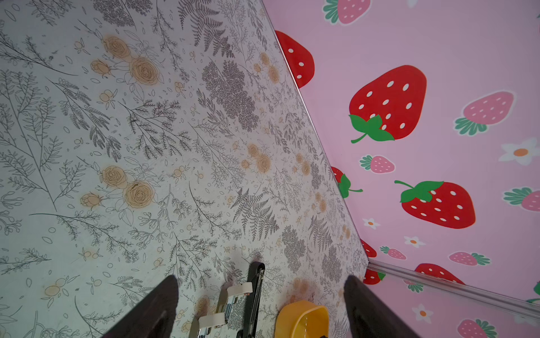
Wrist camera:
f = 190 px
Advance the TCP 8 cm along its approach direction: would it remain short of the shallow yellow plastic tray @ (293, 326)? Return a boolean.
True
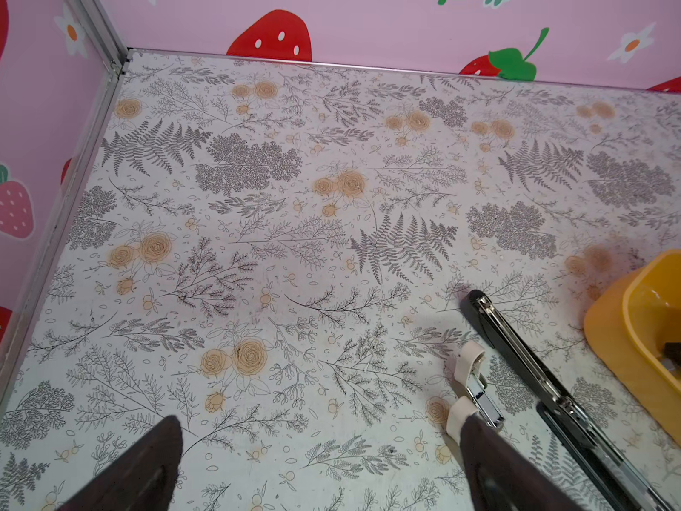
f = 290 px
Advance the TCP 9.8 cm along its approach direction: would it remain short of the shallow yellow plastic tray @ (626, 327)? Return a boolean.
True
